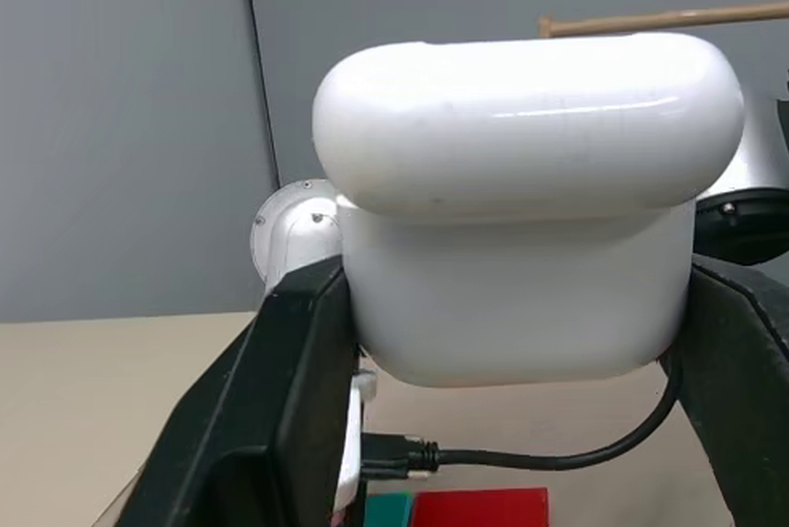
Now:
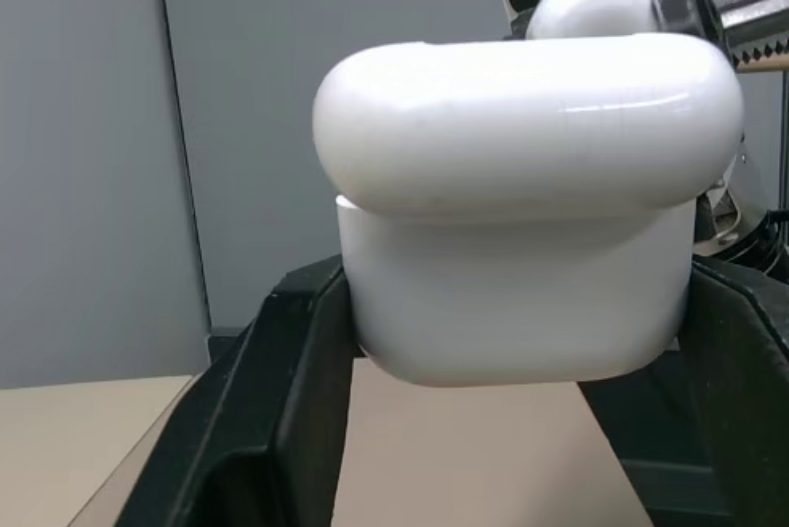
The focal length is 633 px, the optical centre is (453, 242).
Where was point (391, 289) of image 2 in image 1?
moved
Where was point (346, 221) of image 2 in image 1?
on the gripper
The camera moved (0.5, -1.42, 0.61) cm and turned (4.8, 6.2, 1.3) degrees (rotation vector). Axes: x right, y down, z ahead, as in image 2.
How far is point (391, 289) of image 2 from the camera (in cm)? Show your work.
Same point in image 1: it moved, so can't triangulate
Estimated depth ~ 8.8 cm
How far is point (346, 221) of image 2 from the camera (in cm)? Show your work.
Same point in image 1: it moves with the camera, so can't triangulate
Estimated depth ~ 8.7 cm
